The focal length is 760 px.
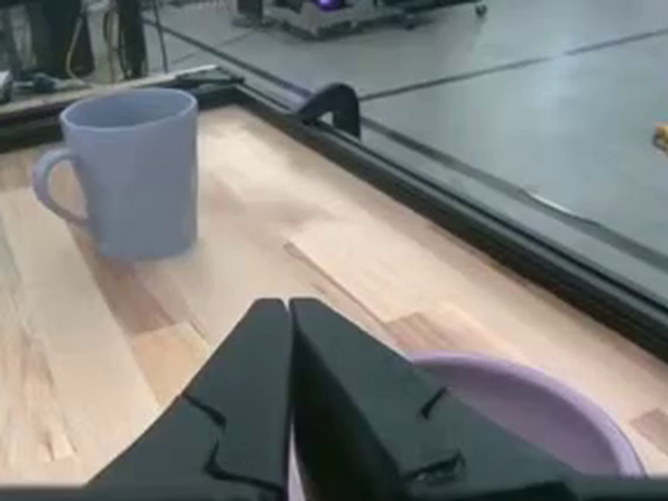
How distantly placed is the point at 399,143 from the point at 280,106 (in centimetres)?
248.5

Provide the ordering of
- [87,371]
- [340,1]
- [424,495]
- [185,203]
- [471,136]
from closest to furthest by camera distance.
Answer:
[424,495] < [87,371] < [185,203] < [471,136] < [340,1]

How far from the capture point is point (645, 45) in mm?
4249

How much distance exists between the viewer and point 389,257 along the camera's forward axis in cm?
49.4

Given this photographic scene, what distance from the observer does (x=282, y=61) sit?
4308 mm

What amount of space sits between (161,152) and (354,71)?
3692 millimetres

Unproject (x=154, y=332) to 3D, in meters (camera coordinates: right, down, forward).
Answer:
(-0.102, 0.046, 0.421)

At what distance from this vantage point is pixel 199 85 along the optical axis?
0.812m

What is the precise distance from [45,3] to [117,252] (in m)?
0.737

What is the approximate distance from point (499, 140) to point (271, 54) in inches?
70.95

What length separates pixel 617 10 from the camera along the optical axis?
488.7cm

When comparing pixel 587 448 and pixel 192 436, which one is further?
pixel 587 448

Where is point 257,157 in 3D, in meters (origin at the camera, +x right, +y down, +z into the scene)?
(-0.069, -0.082, 0.658)

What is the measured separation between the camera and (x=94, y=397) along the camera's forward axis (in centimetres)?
37.1

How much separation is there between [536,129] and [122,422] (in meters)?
3.090

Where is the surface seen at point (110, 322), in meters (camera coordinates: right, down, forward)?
(-0.131, 0.042, 0.431)

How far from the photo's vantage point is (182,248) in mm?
505

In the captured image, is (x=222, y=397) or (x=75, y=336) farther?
(x=75, y=336)

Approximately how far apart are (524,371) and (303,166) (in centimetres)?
44.3

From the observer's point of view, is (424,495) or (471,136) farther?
(471,136)

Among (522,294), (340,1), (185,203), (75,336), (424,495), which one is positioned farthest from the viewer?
(340,1)

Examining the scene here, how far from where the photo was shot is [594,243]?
2392mm

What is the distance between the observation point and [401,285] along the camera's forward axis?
0.465m
